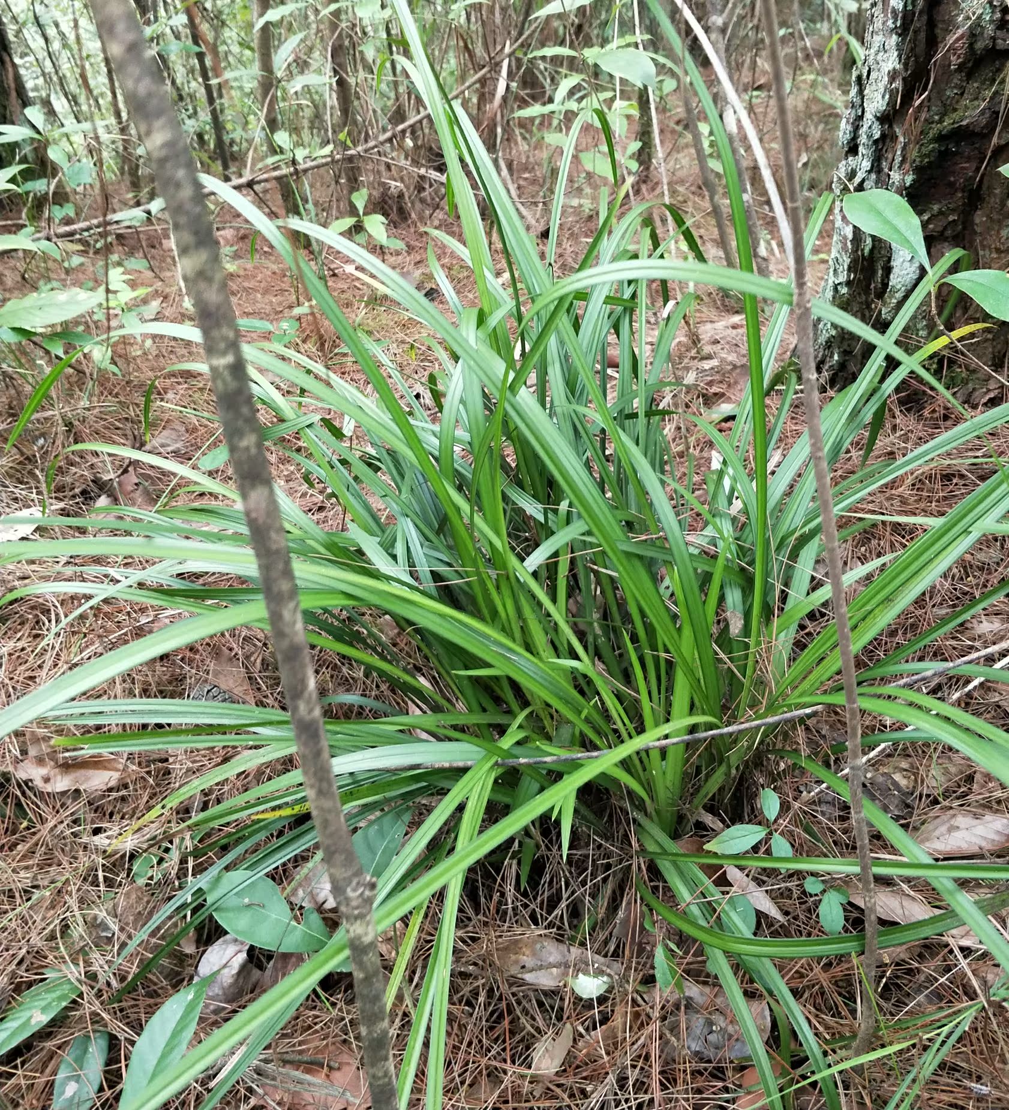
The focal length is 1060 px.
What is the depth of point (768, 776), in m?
1.08
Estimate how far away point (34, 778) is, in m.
1.17
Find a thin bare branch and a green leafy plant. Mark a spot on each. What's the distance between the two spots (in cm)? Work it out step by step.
Thin bare branch: at (289, 166), depth ≈ 186.5 cm
Green leafy plant: at (366, 225), depth ≈ 165.6 cm
Gap in the image plane ≈ 23.3 cm
Depth gap = 186.5 − 165.6 = 20.9 cm
Straight-line distance = √(gap in the image plane² + depth gap²) = √(23.3² + 20.9²) = 31.3 cm
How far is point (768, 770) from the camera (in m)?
1.08
